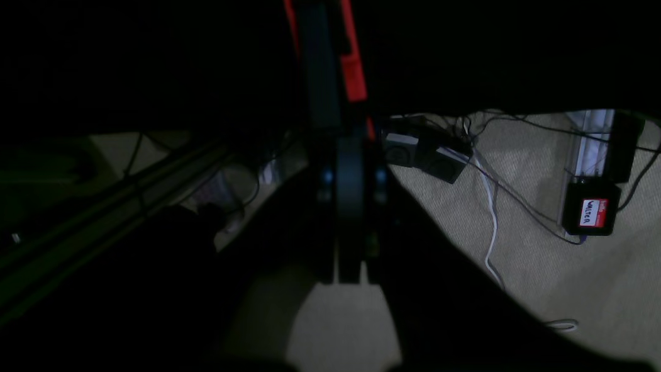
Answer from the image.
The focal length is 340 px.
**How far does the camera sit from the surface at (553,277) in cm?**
101.6 cm

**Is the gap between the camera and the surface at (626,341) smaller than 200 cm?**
yes

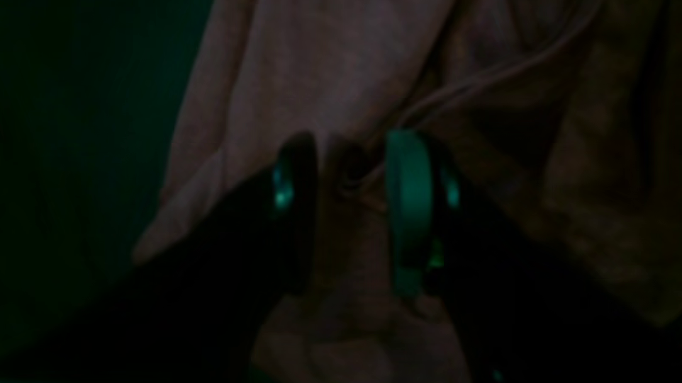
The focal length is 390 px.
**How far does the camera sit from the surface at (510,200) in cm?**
13.2 cm

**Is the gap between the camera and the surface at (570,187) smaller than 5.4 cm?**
no

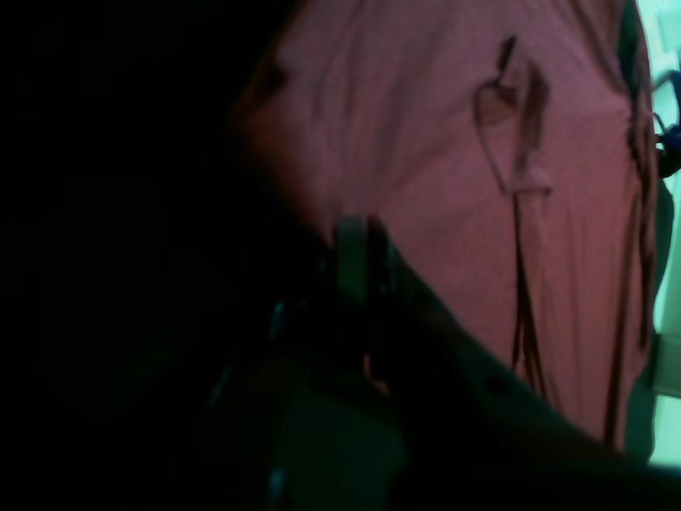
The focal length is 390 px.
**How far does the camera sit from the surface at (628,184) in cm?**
49.7 cm

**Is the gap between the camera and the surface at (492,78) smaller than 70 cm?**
yes

